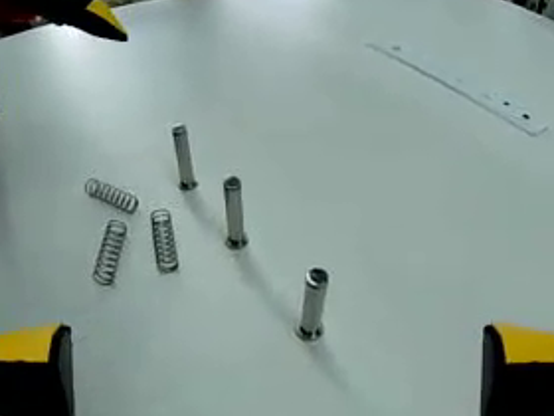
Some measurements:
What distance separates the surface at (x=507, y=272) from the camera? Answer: 28.4 centimetres
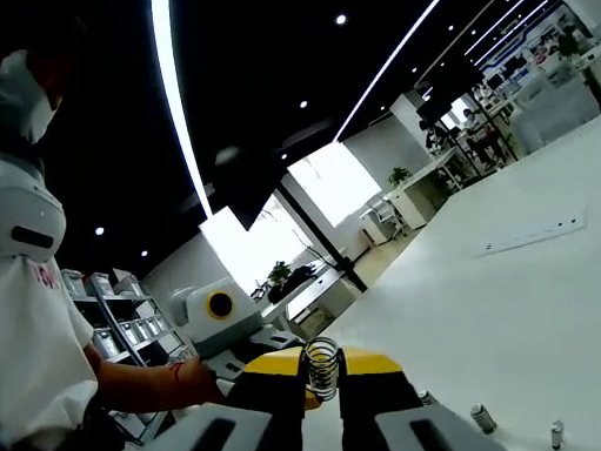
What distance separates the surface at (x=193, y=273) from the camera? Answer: 435.7 centimetres
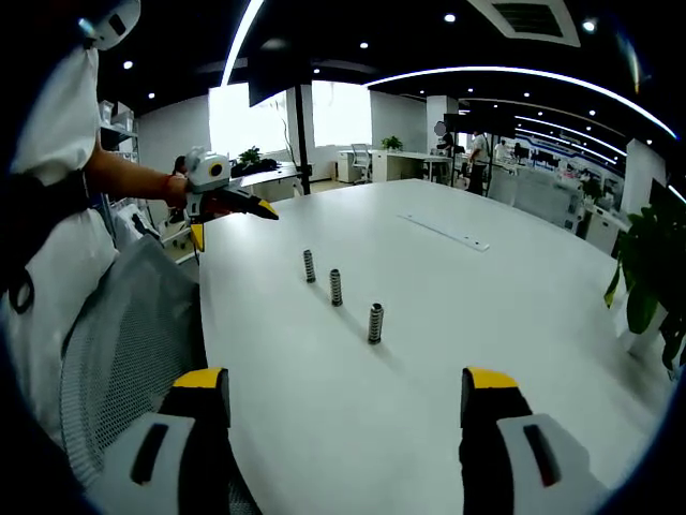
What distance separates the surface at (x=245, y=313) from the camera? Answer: 33.4 centimetres
